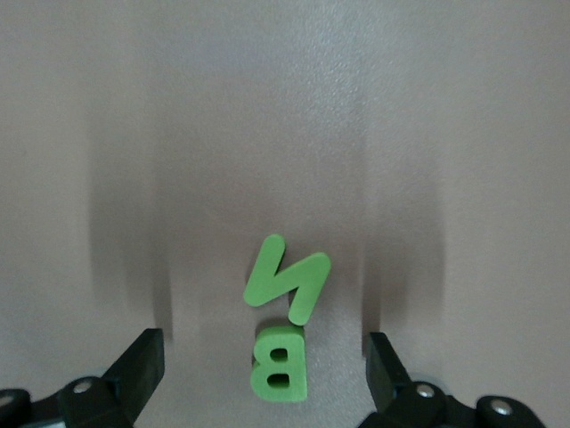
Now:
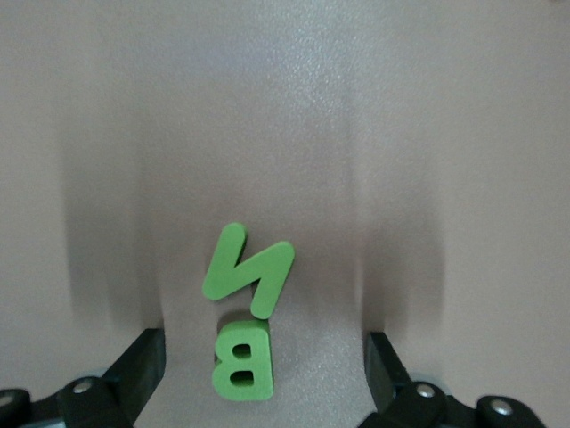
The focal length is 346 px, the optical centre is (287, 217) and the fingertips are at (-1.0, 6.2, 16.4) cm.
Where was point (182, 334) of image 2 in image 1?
[219, 336]
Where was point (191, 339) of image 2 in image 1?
[230, 341]
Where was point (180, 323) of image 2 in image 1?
[216, 325]
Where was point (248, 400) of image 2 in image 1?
[282, 401]
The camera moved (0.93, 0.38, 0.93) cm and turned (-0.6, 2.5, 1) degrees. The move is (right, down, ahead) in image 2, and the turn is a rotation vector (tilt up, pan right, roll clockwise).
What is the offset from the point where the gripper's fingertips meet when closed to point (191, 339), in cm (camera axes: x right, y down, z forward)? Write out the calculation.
In image 1: (230, 341)
Lens distortion: small
Corrected for the turn = (230, 341) rotated by (0.6, -2.5, -1) degrees = (217, 339)
Disparity in x = 217 - 191 = 26 px
Pixels from centre = 217 - 287 = -70 px
Depth = (focal length · move right - pixels from centre · move ahead) / disparity = (346 · 0.93 - (-70) · 0.93) / 26 = (321.78 - (-65.1)) / 26 = 386.88 / 26 = 14.9 cm
Right of the camera = (x - centre x) · depth / focal length = (191 - 287) · 14.9 / 346 = -4.1 cm
Down from the camera = (y - centre y) · depth / focal length = (339 - 217) · 14.9 / 346 = 5.3 cm
Offset = (right, down, depth) - fingertips = (-4.1, 5.3, 14.9) - (-1.0, 6.2, 16.4) = (-3.1, -0.9, -1.5) cm
If I closed now, would that point be between the fingertips? maybe
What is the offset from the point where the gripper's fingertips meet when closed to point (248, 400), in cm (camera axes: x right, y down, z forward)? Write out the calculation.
In image 1: (282, 401)
Lens distortion: small
Corrected for the turn = (282, 401) rotated by (0.6, -2.5, -1) degrees = (270, 397)
Disparity in x = 270 - 248 = 22 px
Pixels from centre = 270 - 287 = -17 px
Depth = (focal length · move right - pixels from centre · move ahead) / disparity = (346 · 0.93 - (-17) · 0.93) / 22 = (321.78 - (-15.81)) / 22 = 337.59 / 22 = 15.3 cm
Right of the camera = (x - centre x) · depth / focal length = (248 - 287) · 15.3 / 346 = -1.7 cm
Down from the camera = (y - centre y) · depth / focal length = (400 - 217) · 15.3 / 346 = 8.1 cm
Offset = (right, down, depth) - fingertips = (-1.7, 8.1, 15.3) - (-1.0, 6.2, 16.4) = (-0.7, 1.9, -1.1) cm
If I closed now, would that point be between the fingertips? no
